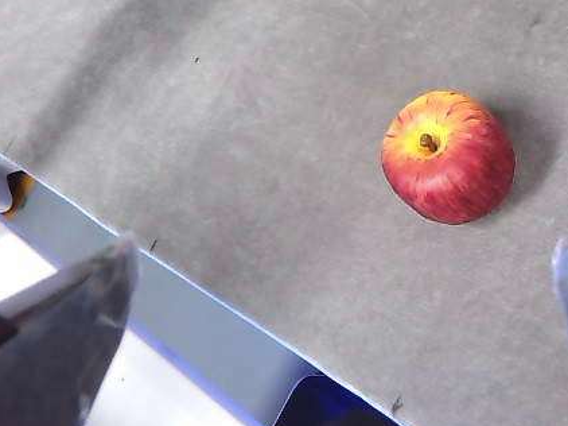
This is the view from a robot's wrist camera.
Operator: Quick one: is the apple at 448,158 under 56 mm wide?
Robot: No
